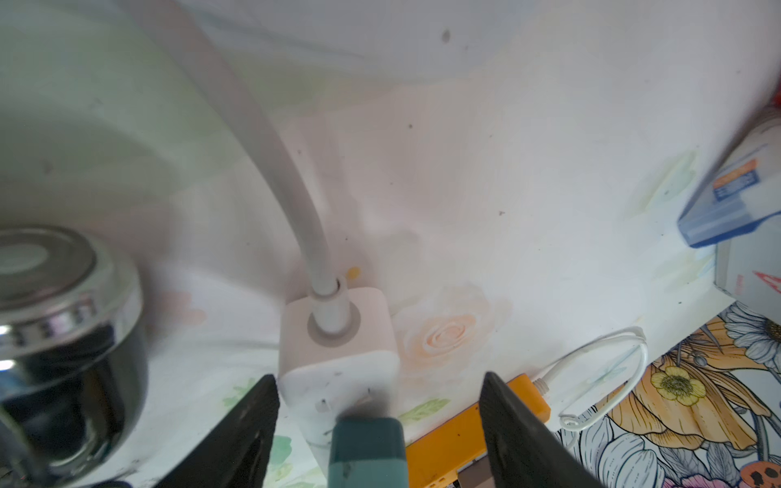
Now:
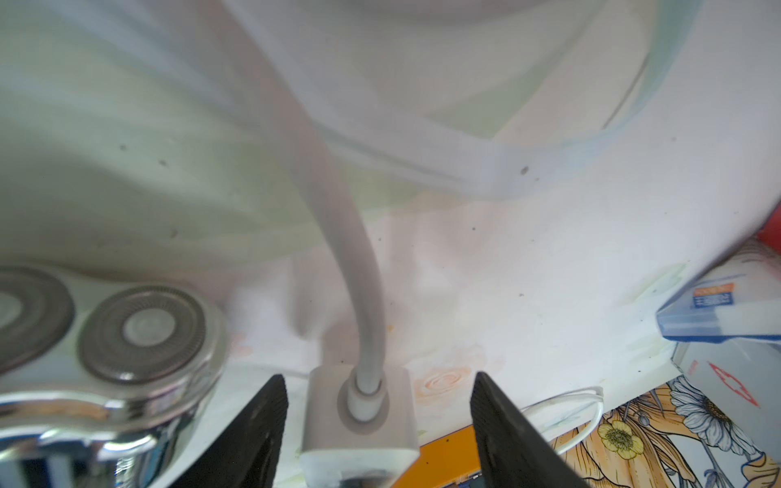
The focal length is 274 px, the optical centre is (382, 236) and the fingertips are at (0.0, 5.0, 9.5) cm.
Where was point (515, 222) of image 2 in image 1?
[459, 114]
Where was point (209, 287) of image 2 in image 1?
[118, 236]
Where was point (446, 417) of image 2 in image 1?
[465, 380]
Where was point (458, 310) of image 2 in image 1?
[432, 245]
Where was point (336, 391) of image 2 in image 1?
[303, 322]
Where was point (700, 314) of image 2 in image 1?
[725, 206]
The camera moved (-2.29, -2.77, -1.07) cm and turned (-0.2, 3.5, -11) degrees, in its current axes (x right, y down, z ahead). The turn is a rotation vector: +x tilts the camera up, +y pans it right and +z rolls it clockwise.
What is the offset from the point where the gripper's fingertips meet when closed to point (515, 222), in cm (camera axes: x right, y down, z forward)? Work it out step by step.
In image 1: (459, 114)
Lens distortion: small
Without the rotation = (459, 114) rotated by (0.2, -3.5, 11) degrees = (463, 130)
Shift in y = 130 - 222 = -92 px
Pixels from centre = 130 - 236 = -106 px
Depth = (focal length * move down - pixels from centre * move ahead) / shift = (274 * (-2.77) - (-106) * (-1.07)) / (-92) = (-758.98 - 113.42) / (-92) = -872.4 / (-92) = 9.5 cm
Right of the camera = (x - centre x) * depth / focal length = (515 - 382) * 9.5 / 274 = 4.6 cm
Down from the camera = (y - centre y) * depth / focal length = (222 - 236) * 9.5 / 274 = -0.5 cm
From the fingertips = (right, down, depth) - fingertips = (4.6, -0.5, 9.5) - (0.0, 5.0, 9.5) = (4.6, -5.5, 0.0) cm
Between the fingers? no
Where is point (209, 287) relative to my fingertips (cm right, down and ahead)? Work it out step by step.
In image 1: (118, 236)
Lens distortion: small
Without the rotation = (118, 236) rotated by (0.2, -3.5, 11) degrees = (89, 180)
Shift in x = 89 - 209 = -120 px
Pixels from centre = 89 - 382 = -293 px
Depth = (focal length * move right - pixels from centre * move ahead) / shift = (274 * (-2.29) - (-293) * (-1.07)) / (-120) = (-627.46 - 313.51) / (-120) = -940.97 / (-120) = 7.8 cm
Right of the camera = (x - centre x) * depth / focal length = (209 - 382) * 7.8 / 274 = -4.9 cm
Down from the camera = (y - centre y) * depth / focal length = (287 - 236) * 7.8 / 274 = 1.5 cm
From the fingertips = (right, down, depth) - fingertips = (-4.9, 1.5, 7.8) - (0.0, 5.0, 9.5) = (-4.9, -3.5, -1.7) cm
Between the fingers? no
